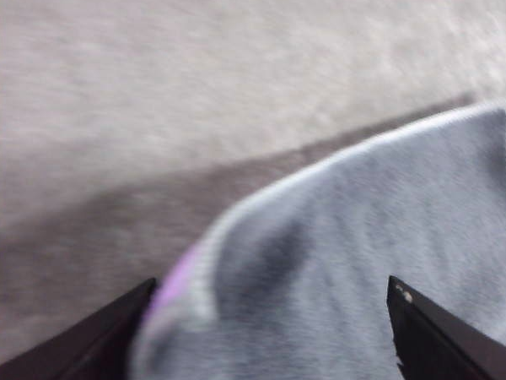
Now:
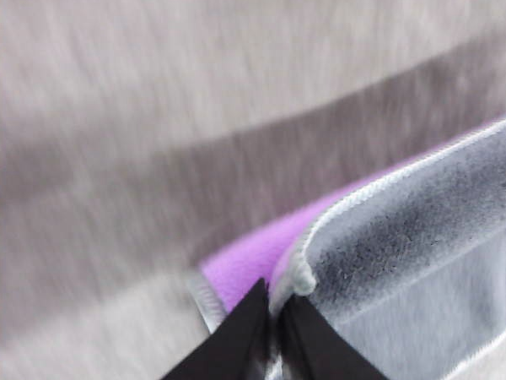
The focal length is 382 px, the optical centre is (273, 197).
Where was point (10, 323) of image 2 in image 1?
out of view
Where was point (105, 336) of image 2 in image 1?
out of view
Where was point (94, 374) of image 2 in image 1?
out of view
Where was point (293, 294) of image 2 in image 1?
on the gripper
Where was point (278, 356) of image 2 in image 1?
on the gripper
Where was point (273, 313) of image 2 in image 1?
on the gripper
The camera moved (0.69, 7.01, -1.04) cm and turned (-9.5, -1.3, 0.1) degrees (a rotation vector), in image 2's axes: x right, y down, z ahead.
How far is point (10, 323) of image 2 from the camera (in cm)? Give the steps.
Same point in image 1: out of view, so can't triangulate
Depth by eye ≈ 12.5 cm
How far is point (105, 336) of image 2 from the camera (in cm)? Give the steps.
Same point in image 1: out of view, so can't triangulate
Depth by eye ≈ 13.8 cm
